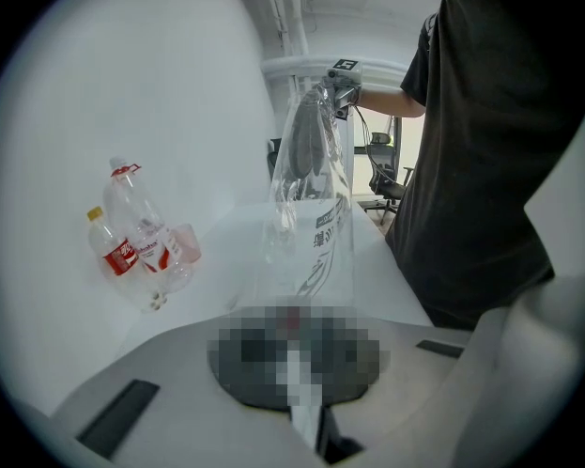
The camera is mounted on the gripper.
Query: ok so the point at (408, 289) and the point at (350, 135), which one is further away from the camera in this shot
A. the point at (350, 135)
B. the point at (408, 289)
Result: A
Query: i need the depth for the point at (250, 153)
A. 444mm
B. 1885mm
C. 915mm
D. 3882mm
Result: C
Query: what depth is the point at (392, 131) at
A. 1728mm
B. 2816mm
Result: A
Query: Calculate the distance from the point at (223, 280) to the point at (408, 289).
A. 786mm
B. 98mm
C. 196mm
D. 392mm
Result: D
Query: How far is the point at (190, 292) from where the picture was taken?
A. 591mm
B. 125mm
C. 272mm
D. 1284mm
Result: C
